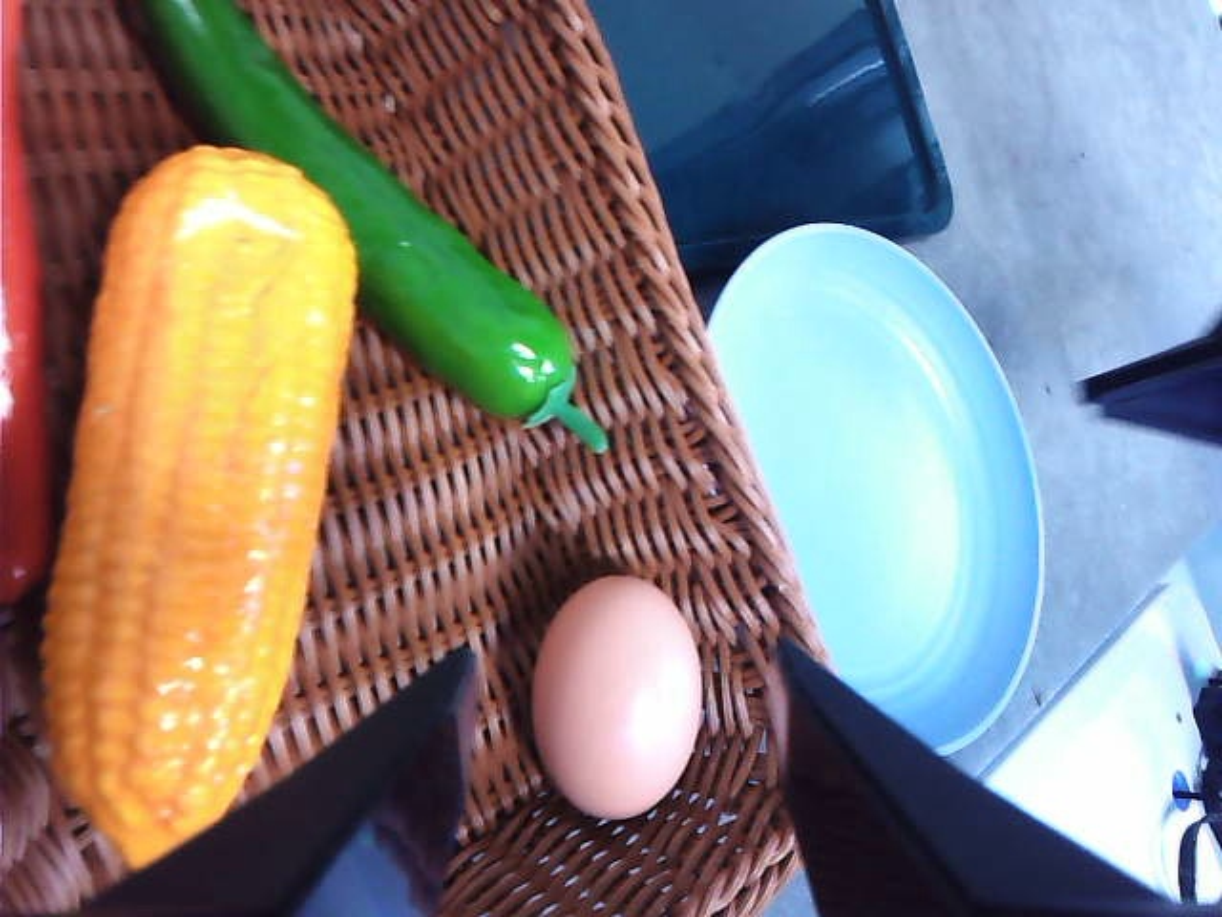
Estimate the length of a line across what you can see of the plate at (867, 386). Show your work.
Actual span ≈ 20.7 cm
Opposite edges: (807, 225), (994, 718)
Span in the image = √((994 - 807)² + (718 - 225)²) = 527 px
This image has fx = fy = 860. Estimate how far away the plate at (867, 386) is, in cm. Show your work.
Depth = focal length · actual span / span in the image = 860 · 20.7 / 527 = 33.8 cm
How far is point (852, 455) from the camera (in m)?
0.358
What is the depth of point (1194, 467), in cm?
56.8
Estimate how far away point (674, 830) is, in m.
0.225
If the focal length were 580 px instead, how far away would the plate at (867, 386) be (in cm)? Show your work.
Depth = focal length · actual span / span in the image = 580 · 20.7 / 527 = 22.8 cm
